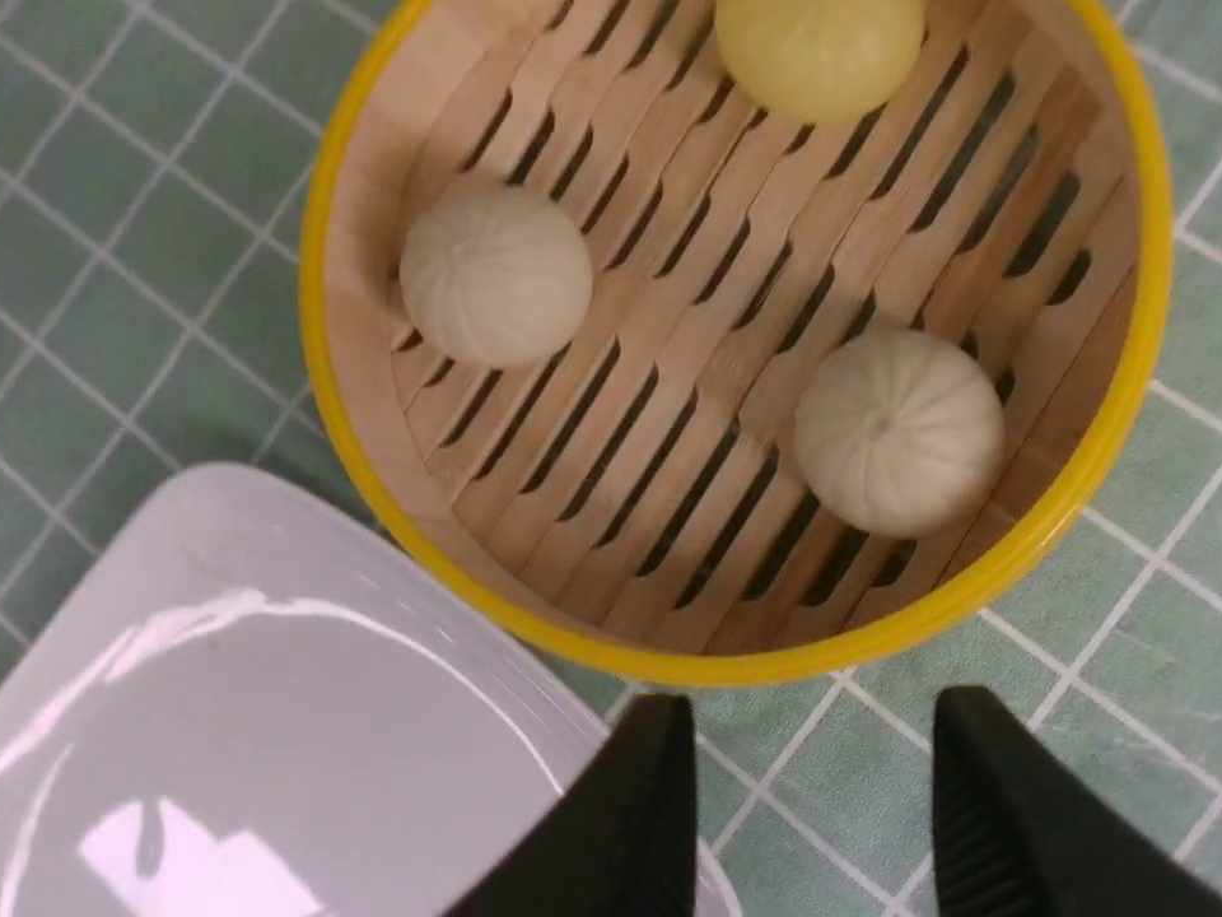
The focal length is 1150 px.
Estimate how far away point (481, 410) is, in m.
0.337
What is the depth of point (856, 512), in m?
0.289
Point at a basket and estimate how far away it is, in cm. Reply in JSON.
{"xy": [1120, 381], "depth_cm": 26.5}
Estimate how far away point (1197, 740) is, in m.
0.309
